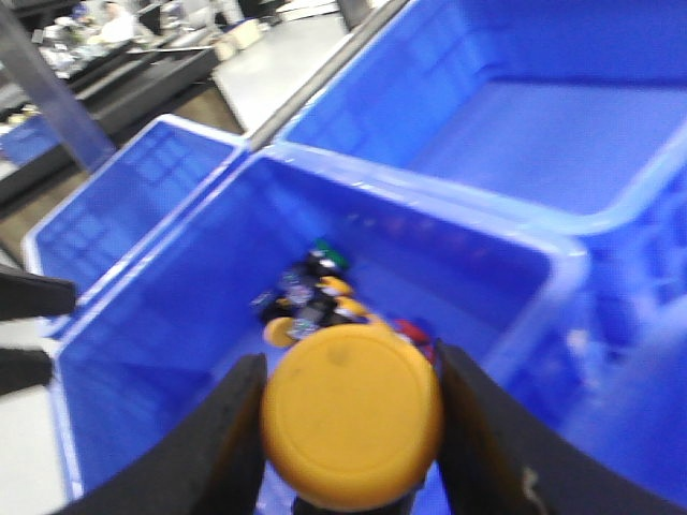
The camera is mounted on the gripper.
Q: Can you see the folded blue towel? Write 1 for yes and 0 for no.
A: 0
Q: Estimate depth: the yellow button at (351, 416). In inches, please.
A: 4.1 in.
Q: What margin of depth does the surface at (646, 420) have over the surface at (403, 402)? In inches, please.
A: 4.8 in.
